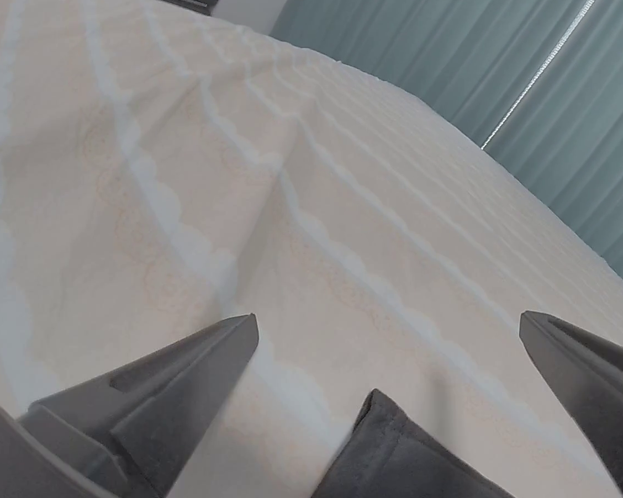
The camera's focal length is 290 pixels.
How far into the scene is the spot at [284, 49], counting from the camera?
[A] 0.711 m [B] 0.421 m
B
What's the spatial distance between the spot at [598, 146] and the spot at [454, 198]?
[A] 1.198 m [B] 2.536 m
A
Which one is farther, camera-wise: the spot at [598, 146] or the spot at [421, 296]?
[A] the spot at [421, 296] [B] the spot at [598, 146]
B
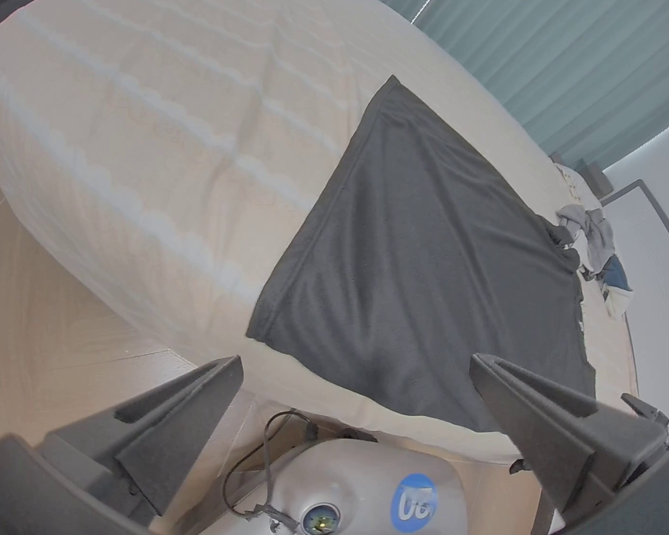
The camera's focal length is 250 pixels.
How far into the scene is the spot at [441, 282], counting from the camera?
[A] 0.119 m [B] 0.069 m [C] 0.206 m [D] 0.040 m
C
What's the spatial distance between the spot at [331, 54] and the spot at [373, 330]?
[A] 0.194 m [B] 0.371 m
B
Which one is farther, camera-wise: the spot at [190, 66] or the spot at [379, 59]?
[A] the spot at [190, 66] [B] the spot at [379, 59]
B
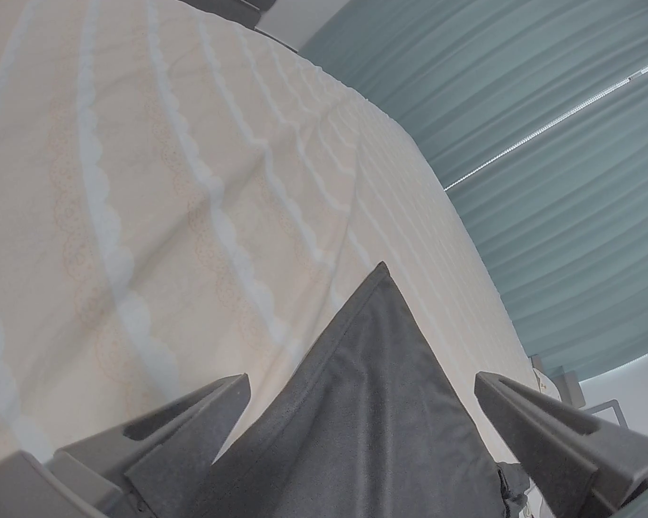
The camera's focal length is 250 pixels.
How far into the scene is the spot at [173, 358], counting from the camera?
[A] 1.110 m [B] 0.521 m [C] 0.244 m [D] 0.115 m
D
What's the spatial distance between the spot at [345, 207] and the spot at [463, 405]?
[A] 0.311 m [B] 0.145 m [C] 0.068 m [D] 0.032 m
A
Which one is farther, camera-wise: the spot at [484, 230] or the spot at [332, 138]?
[A] the spot at [332, 138] [B] the spot at [484, 230]
B
